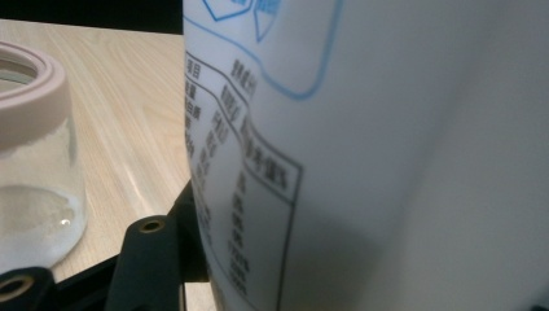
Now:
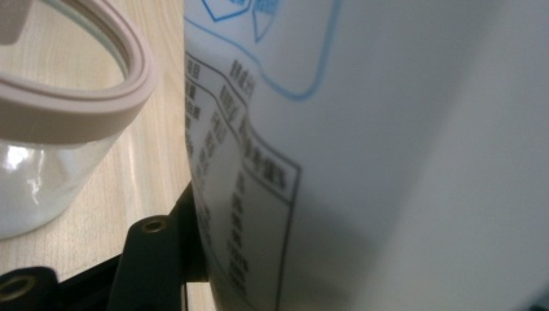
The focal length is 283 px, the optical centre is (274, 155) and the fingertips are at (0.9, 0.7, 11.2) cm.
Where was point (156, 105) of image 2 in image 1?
[142, 132]
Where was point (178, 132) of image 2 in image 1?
[172, 145]
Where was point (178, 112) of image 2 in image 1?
[167, 130]
